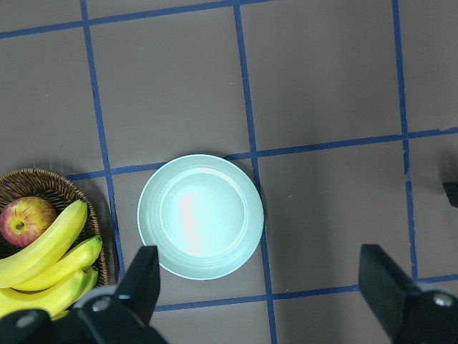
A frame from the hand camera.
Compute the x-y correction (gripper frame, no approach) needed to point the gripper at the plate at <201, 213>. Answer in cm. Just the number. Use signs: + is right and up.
(-7, -10)
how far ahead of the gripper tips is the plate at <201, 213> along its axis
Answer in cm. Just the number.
36
